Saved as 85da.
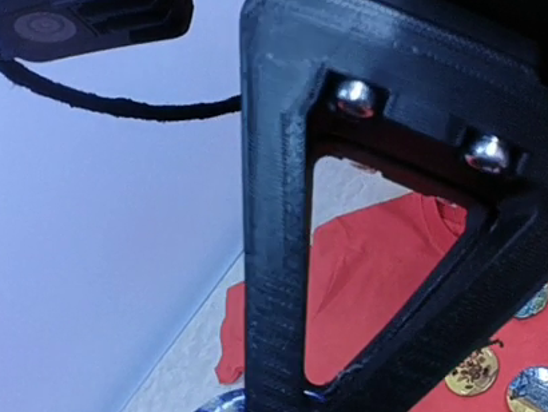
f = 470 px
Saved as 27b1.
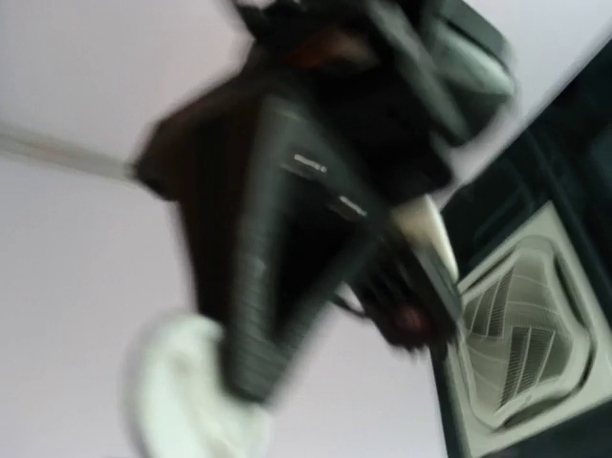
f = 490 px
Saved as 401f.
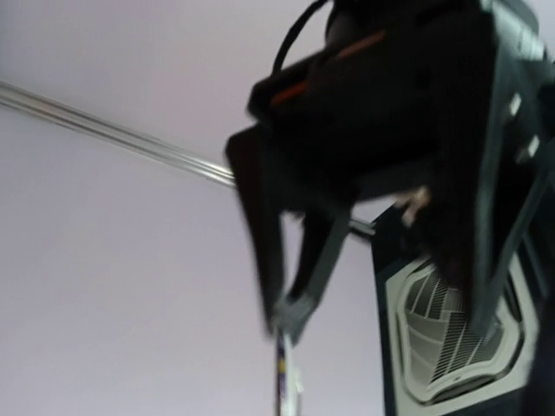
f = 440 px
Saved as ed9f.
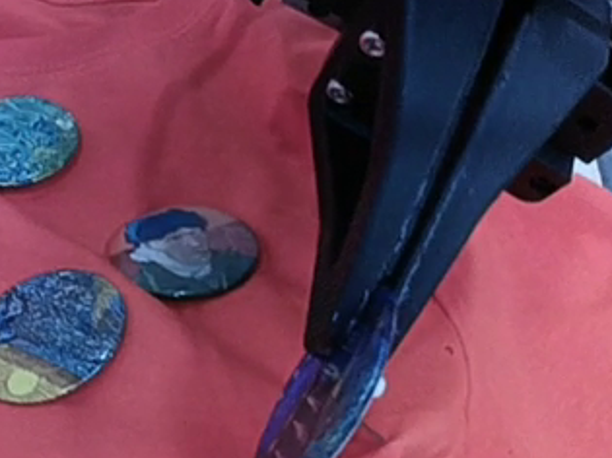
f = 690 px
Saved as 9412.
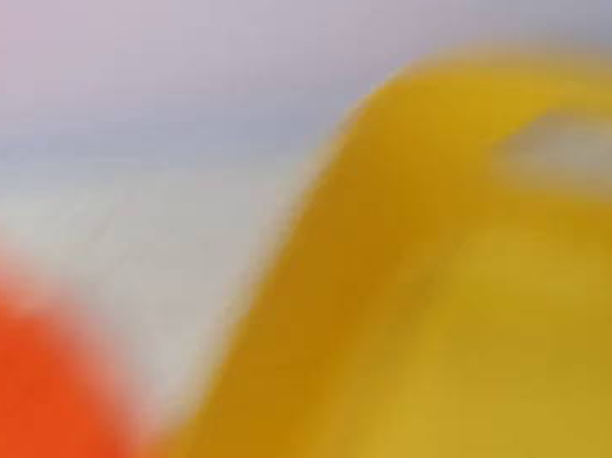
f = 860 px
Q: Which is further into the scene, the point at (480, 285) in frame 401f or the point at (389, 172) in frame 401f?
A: The point at (389, 172) in frame 401f.
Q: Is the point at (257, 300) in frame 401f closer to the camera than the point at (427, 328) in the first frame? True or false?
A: False.
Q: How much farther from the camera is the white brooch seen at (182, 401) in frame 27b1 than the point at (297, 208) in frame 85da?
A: 3.1 centimetres.
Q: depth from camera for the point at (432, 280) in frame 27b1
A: 19.1 centimetres.
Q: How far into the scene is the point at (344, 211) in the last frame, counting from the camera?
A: 39.7 centimetres.
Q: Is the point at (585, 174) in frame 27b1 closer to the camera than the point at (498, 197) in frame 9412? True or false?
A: False.
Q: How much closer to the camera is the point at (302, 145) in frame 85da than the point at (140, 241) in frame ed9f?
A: 13.8 centimetres.
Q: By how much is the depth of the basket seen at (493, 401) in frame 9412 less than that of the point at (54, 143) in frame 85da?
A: 13.6 centimetres.
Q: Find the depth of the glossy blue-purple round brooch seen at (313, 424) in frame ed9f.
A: 11.3 centimetres.
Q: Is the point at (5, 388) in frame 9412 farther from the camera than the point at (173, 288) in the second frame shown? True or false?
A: False.
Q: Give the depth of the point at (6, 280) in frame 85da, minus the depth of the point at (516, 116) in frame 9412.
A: 12.1 centimetres.
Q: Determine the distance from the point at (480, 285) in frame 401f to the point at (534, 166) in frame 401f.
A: 5.8 centimetres.
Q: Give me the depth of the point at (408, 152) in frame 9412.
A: 41.8 centimetres.
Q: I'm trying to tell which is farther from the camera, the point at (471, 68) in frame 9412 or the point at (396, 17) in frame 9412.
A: The point at (396, 17) in frame 9412.
